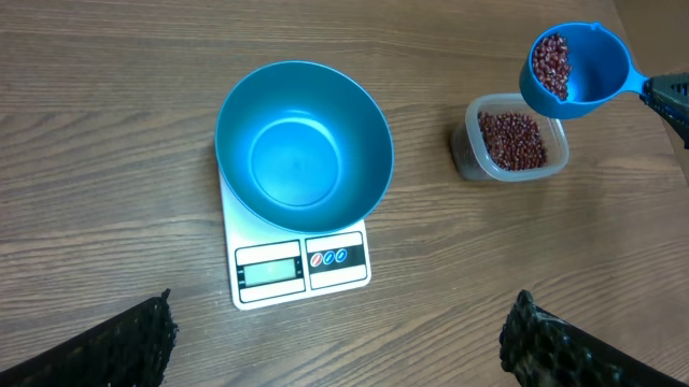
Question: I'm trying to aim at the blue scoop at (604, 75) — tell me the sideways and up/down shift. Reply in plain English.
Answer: Shift 0.243 metres right and 0.029 metres up.

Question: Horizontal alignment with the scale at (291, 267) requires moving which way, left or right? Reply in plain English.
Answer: Looks like left.

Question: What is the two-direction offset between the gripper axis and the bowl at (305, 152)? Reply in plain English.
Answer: To center the bowl at (305, 152) on the tool axis, the gripper moves 0.044 metres left and 0.055 metres down.

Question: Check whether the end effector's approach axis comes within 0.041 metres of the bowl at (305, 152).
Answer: no

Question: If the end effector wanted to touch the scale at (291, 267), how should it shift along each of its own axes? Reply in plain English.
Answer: It's 0.057 metres left, 0.158 metres down and 0.225 metres forward.

